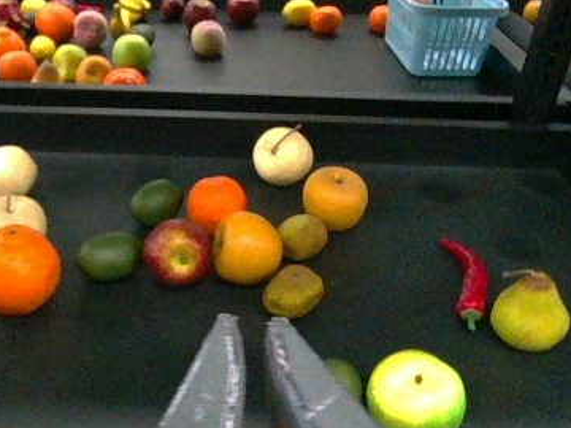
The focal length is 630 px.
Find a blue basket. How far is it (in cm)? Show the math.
Location: (440, 38)
Opposite edges: (389, 9), (508, 9)
Span in the image = 508 - 389 = 119 px
Actual span ≈ 25.7 cm
Depth = focal length * actual span / span in the image = 630 * 25.7 / 119 = 136.1 cm
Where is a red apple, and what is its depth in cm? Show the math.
Location: (180, 244)
Opposite edges: (141, 252), (211, 252)
Span in the image = 211 - 141 = 70 px
Actual span ≈ 8.3 cm
Depth = focal length * actual span / span in the image = 630 * 8.3 / 70 = 74.7 cm
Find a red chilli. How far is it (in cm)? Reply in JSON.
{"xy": [471, 305], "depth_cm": 70.7}
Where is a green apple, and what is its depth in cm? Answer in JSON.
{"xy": [414, 395], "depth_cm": 55.4}
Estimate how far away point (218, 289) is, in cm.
75.9
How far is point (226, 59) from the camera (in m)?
1.427
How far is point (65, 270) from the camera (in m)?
0.785
